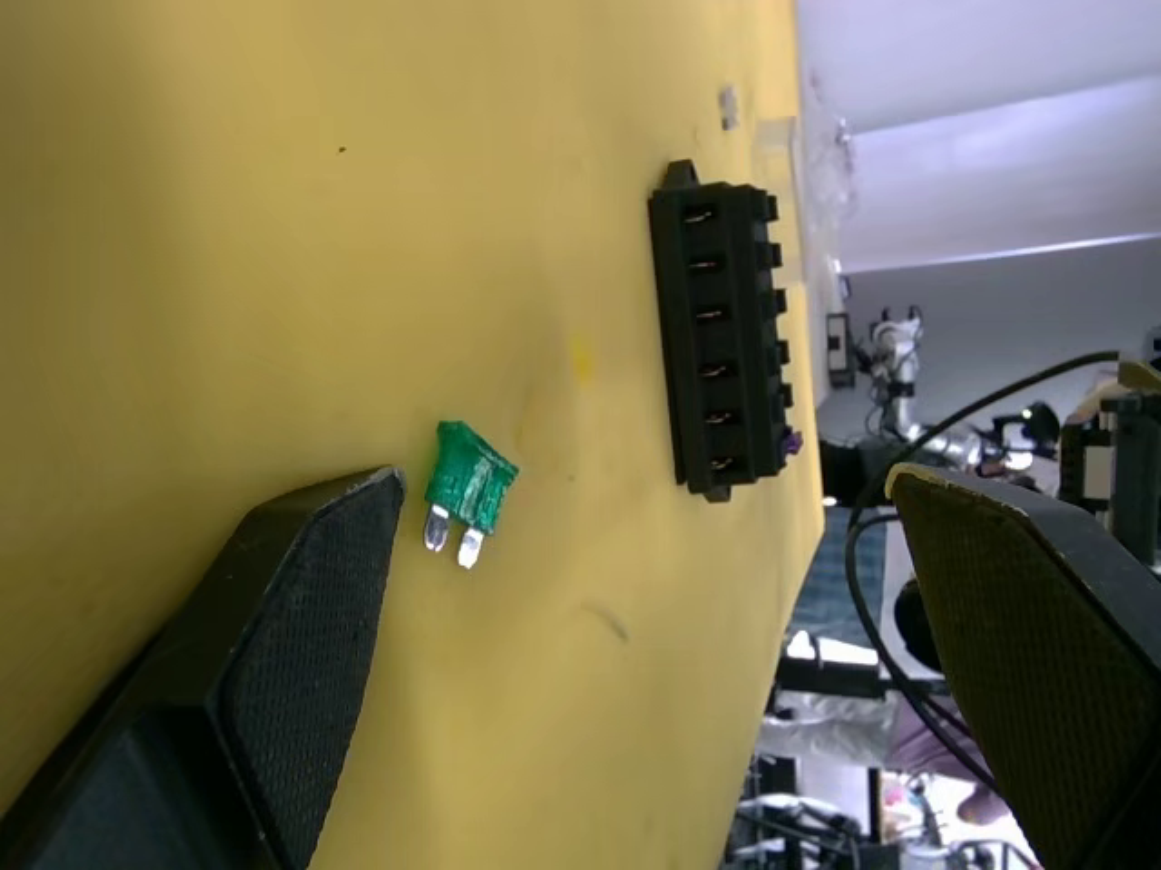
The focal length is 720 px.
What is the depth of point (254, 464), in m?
0.081
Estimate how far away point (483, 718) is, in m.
0.117
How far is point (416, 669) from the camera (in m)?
0.102
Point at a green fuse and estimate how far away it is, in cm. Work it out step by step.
Pixel: (465, 490)
Edge pixels: (436, 550), (482, 439)
Span in pixels = sqrt((482 - 436)**2 + (550 - 439)**2) = 120 px
Physical span ~ 1.9 cm
Depth = focal length * physical span / span in pixels = 720 * 1.9 / 120 = 11.4 cm
